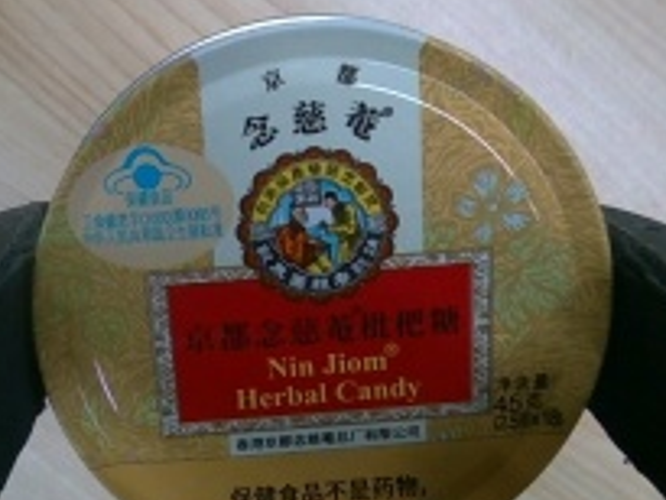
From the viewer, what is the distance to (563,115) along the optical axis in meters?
0.209

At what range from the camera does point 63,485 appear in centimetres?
22.1

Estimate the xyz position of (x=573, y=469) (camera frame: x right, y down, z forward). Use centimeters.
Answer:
(7.3, 6.7, 23.0)

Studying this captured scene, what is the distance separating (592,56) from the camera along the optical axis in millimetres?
206

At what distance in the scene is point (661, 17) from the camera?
0.205m

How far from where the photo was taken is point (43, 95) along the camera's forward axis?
0.651 ft

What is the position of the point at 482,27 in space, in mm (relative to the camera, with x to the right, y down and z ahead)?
(42, -63, 203)

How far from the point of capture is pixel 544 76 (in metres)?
0.206

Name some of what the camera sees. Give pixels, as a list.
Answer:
- round gold candy tin (320, 293)

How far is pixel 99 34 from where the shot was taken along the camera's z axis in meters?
0.196

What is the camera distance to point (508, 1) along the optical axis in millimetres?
202
